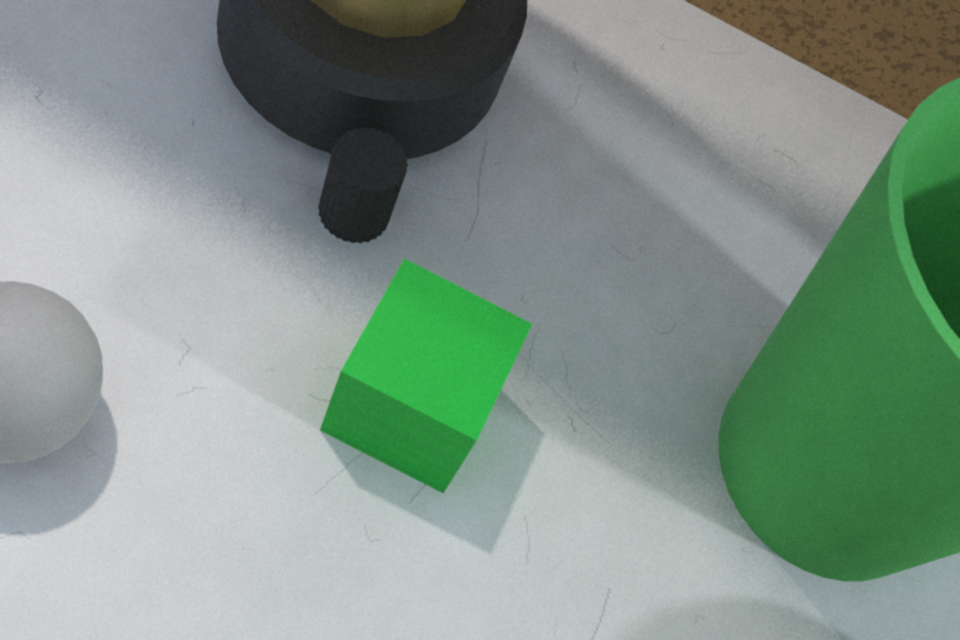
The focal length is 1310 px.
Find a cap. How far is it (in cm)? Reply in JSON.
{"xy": [362, 185], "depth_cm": 32.5}
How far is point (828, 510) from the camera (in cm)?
30.1
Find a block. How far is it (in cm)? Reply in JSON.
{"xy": [424, 376], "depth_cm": 29.5}
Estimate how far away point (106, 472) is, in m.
0.302
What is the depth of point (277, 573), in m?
0.300
